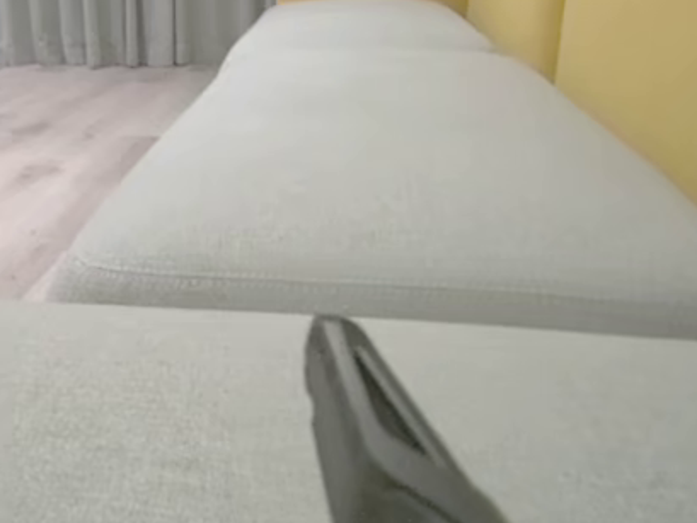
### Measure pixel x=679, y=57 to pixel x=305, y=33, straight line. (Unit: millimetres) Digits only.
990

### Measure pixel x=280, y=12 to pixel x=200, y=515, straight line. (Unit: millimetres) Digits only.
2285

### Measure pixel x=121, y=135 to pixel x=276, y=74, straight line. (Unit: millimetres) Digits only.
1269

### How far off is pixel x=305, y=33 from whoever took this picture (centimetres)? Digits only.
186.7

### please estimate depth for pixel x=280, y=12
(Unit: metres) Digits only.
2.431

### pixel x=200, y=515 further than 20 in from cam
no

